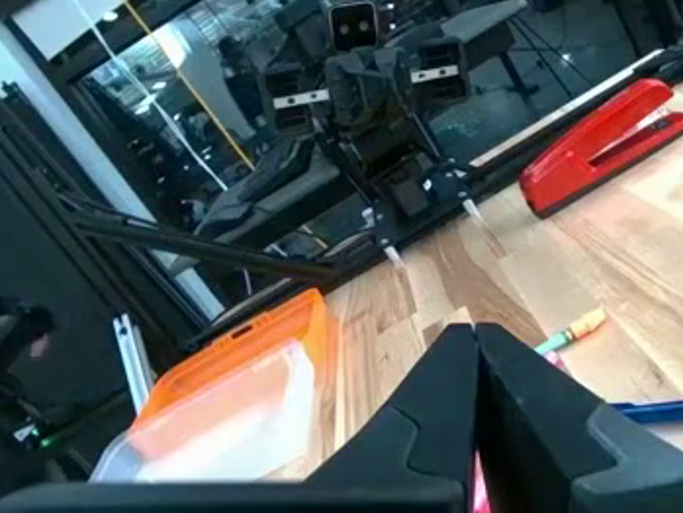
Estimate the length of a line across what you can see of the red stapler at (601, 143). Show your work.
Actual size ~ 6.2 cm
Opposite edges: (584, 117), (620, 172)
Apparent size = sqrt((620 - 584)**2 + (172 - 117)**2) = 66 px
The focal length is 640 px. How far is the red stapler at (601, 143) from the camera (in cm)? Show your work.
Distance from the camera = focal length * actual size / apparent size = 640 * 6.2 / 66 = 60.1 cm
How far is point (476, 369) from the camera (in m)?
0.085
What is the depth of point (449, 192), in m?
0.748
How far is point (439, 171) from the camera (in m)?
0.770
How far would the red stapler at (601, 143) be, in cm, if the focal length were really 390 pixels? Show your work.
Distance from the camera = focal length * actual size / apparent size = 390 * 6.2 / 66 = 36.6 cm
